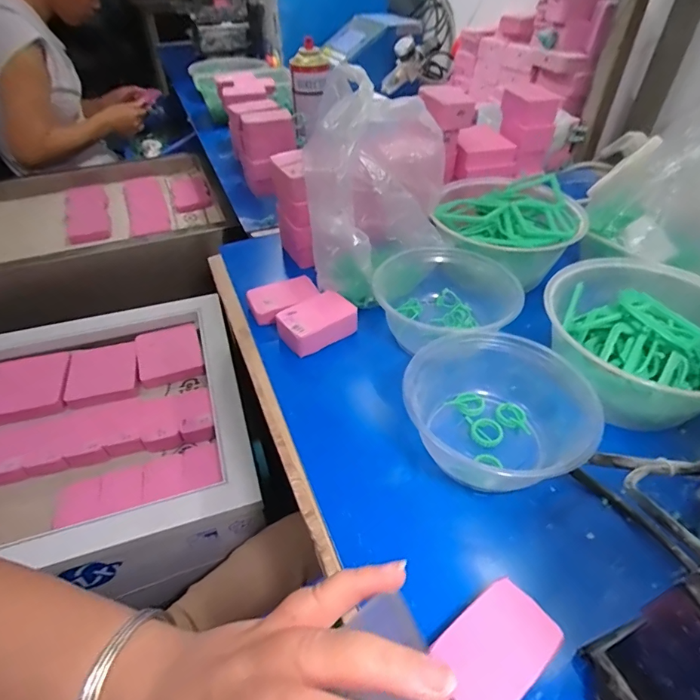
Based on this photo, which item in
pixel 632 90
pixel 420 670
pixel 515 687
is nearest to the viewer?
pixel 420 670

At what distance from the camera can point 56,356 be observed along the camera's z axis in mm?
676

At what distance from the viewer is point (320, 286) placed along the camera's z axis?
0.46m

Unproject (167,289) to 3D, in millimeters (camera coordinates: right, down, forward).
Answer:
(-345, -115, 851)

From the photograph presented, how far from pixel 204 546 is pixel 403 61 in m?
0.96

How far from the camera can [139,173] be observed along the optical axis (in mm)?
993

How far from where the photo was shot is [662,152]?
430 mm

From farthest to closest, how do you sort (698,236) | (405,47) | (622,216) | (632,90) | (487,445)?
(405,47) → (632,90) → (622,216) → (698,236) → (487,445)

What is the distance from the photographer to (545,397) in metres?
0.36

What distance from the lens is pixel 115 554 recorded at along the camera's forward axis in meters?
0.46

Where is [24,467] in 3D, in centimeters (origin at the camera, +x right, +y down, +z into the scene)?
(-39.0, 14.1, 53.8)

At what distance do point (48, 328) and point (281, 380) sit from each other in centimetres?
48.8

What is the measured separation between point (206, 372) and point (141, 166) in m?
0.60

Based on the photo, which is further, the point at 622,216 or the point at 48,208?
the point at 48,208

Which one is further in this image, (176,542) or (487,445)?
(176,542)

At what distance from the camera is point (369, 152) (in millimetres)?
431

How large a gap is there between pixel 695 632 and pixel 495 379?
224 mm

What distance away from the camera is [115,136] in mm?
1126

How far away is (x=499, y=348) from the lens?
1.217 feet

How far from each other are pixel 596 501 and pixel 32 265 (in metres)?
0.83

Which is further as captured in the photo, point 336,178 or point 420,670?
point 336,178

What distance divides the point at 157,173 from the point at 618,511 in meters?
1.08

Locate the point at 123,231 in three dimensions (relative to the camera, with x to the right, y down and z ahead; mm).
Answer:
(-452, -237, 895)
